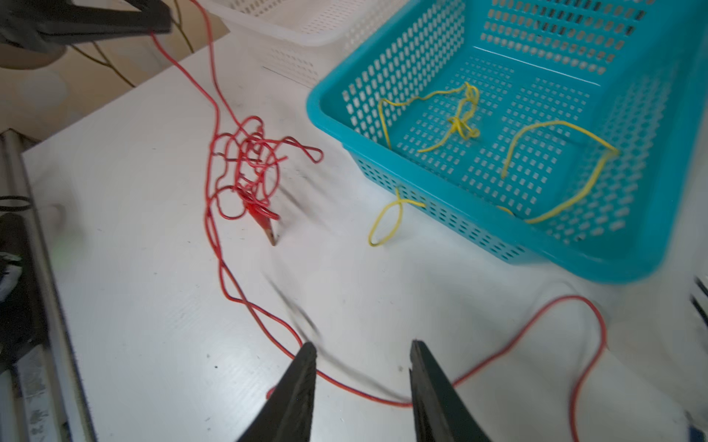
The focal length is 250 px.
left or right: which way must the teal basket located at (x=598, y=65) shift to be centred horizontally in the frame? left
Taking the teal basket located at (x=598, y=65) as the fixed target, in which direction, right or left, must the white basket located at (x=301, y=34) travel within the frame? right
